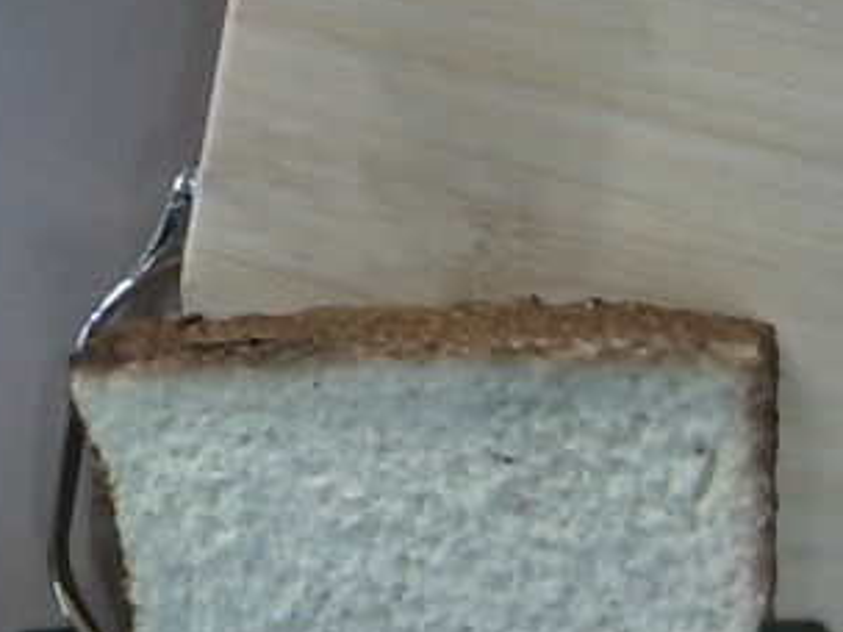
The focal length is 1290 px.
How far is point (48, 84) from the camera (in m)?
0.225
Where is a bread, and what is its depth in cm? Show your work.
Location: (453, 550)
Opposite edges: (128, 587), (769, 587)
Span in pixels = 769 - 128 = 641 px
Real span ≈ 9.9 cm
Distance = focal length · real span / span in pixels = 1290 · 9.9 / 641 = 19.9 cm
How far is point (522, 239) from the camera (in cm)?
19.8
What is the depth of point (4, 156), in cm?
23.1
